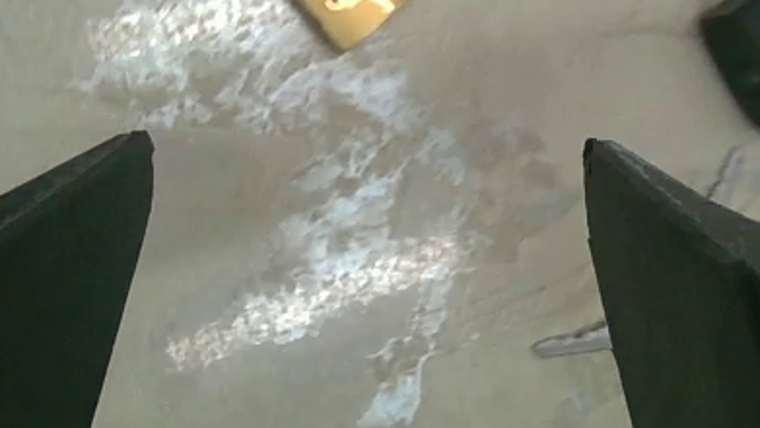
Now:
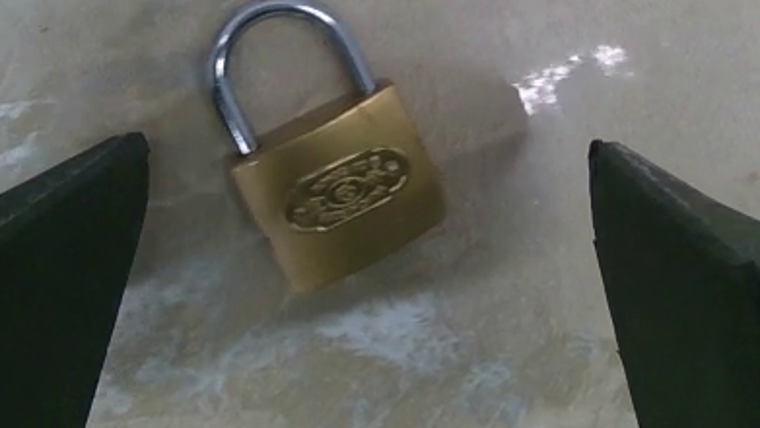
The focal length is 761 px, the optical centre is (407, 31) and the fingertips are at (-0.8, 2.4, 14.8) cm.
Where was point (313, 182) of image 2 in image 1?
out of view
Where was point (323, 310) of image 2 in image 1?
[337, 73]
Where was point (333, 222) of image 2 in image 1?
[349, 0]
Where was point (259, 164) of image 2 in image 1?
out of view
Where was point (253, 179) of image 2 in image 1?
out of view
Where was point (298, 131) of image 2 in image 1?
out of view
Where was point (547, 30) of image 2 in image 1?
out of view
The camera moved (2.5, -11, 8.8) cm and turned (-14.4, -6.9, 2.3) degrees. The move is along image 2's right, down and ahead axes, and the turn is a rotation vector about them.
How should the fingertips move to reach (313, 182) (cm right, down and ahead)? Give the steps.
In image 1: out of view, so can't triangulate
Depth by eye ~ 14.9 cm
Right of the camera = (x - centre x) * depth / focal length = (313 - 407) * 14.9 / 761 = -1.8 cm
Down from the camera = (y - centre y) * depth / focal length = (182 - 31) * 14.9 / 761 = 3.0 cm
Offset = (right, down, depth) - fingertips = (-1.8, 3.0, 14.9) - (-0.8, 2.4, 14.8) = (-1.0, 0.6, 0.1) cm
Between the fingers? yes
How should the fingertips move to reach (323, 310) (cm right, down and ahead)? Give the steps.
In image 1: (337, 73)
Lens distortion: small
Without the rotation = (337, 73) rotated by (14.4, 6.9, -2.3) degrees = (427, -119)
Parallax in y = -119 - 310 = -429 px
Pixels from centre = -119 - 31 = -150 px
Depth = (focal length * move down - pixels from centre * move ahead) / parallax = (761 * (-11) - (-150) * 8.8) / (-429) = (-8371 - (-1320)) / (-429) = -7051 / (-429) = 16.4 cm
Right of the camera = (x - centre x) * depth / focal length = (323 - 407) * 16.4 / 761 = -1.8 cm
Down from the camera = (y - centre y) * depth / focal length = (310 - 31) * 16.4 / 761 = 6.0 cm
Offset = (right, down, depth) - fingertips = (-1.8, 6.0, 16.4) - (-0.8, 2.4, 14.8) = (-1.0, 3.6, 1.6) cm
Between the fingers? no
